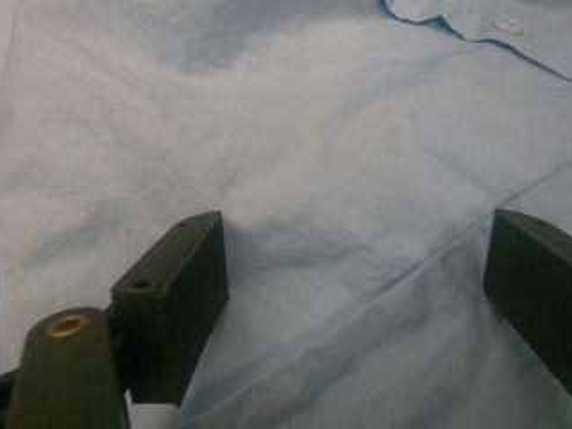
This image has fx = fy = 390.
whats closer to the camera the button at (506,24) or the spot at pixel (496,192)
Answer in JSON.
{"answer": "spot at pixel (496,192)"}
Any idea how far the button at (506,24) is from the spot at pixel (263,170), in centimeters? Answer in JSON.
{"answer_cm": 13.0}
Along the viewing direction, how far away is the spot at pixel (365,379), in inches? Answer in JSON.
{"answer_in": 3.4}
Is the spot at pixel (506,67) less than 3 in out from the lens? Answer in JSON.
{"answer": false}
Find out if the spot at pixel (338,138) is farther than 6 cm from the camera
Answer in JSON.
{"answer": true}
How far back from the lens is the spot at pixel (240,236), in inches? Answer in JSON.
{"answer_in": 4.0}
